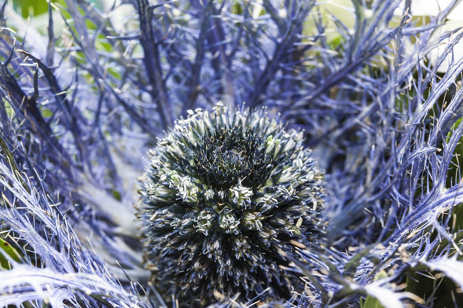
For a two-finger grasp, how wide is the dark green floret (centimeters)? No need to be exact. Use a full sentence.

The dark green floret is roughly 2 cm across.

